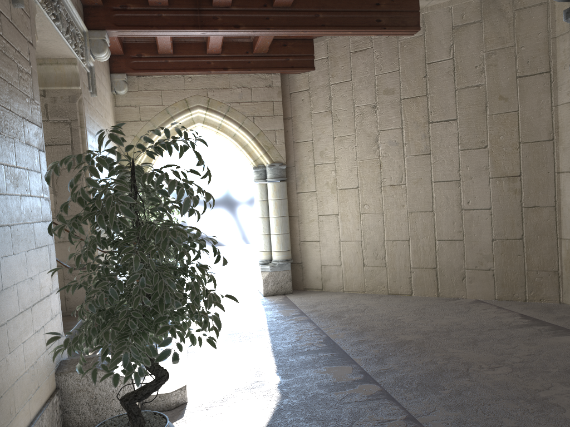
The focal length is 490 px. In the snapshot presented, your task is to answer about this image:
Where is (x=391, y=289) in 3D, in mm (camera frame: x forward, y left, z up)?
(6151, -1330, -661)

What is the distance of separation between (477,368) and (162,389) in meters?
2.15

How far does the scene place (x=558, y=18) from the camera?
4.87 meters

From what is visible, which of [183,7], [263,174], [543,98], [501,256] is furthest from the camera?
[263,174]

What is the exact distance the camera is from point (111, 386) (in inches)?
110

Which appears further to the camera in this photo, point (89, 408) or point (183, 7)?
point (183, 7)

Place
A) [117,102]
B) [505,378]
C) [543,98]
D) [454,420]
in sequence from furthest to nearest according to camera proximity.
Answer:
1. [117,102]
2. [543,98]
3. [505,378]
4. [454,420]

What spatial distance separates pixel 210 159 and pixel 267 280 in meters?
2.68

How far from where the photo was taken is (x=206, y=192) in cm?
206

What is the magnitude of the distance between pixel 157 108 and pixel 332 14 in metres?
2.51

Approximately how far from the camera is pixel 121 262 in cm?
180

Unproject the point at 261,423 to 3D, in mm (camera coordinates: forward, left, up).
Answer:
(2807, 135, -1068)

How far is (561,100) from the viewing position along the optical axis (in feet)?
16.1

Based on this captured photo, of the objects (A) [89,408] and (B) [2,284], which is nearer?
(B) [2,284]

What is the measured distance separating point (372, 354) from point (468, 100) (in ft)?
10.4

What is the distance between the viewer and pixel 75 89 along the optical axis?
13.5 feet

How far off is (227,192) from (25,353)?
20.2 ft

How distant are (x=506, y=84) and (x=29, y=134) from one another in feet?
15.2

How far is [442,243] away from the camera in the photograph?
574 centimetres

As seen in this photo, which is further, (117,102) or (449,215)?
(117,102)

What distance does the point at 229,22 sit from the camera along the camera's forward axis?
476 cm

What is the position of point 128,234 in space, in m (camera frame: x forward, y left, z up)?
(2.03, 0.64, 0.01)

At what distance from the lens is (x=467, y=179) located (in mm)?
5522
